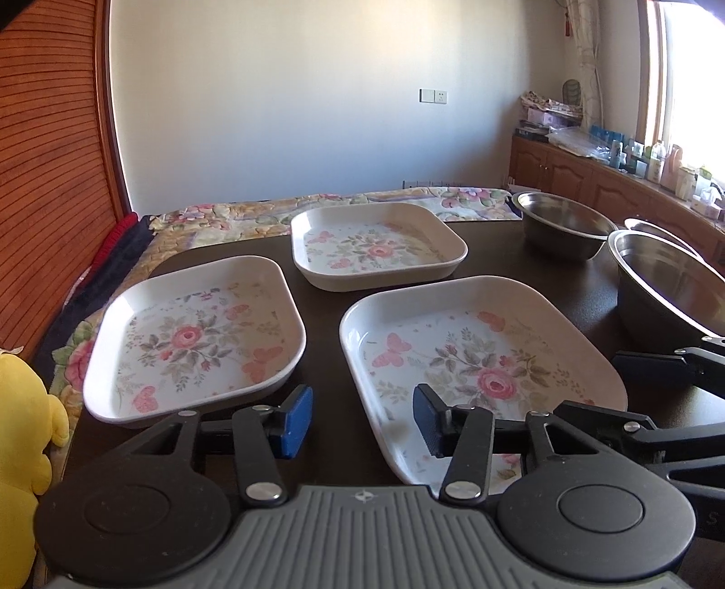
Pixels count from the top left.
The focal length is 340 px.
Would you say the spot at pixel (517, 122) sits under 2.6 m away from the camera? Answer in JSON.
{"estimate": true}
Measure the straight-line distance from the spot at pixel (215, 208) to the spot at pixel (591, 412). Measure in metres. Answer in JSON.
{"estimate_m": 1.31}
what is distance of the spot at pixel (95, 265) to the camera
Measure in metres. Answer in JSON.
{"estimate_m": 0.69}
